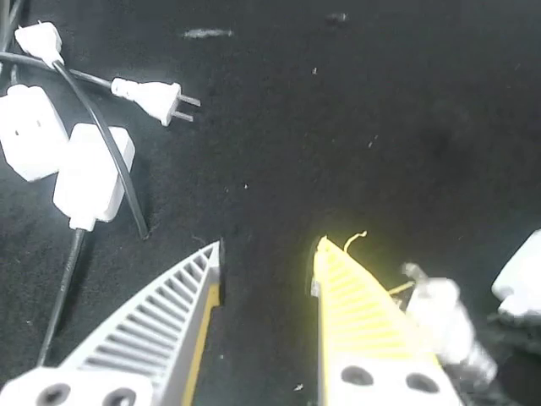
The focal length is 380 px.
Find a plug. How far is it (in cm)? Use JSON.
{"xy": [158, 97], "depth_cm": 22.8}
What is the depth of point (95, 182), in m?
0.195
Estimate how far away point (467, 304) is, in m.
0.206
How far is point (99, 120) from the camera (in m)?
0.201
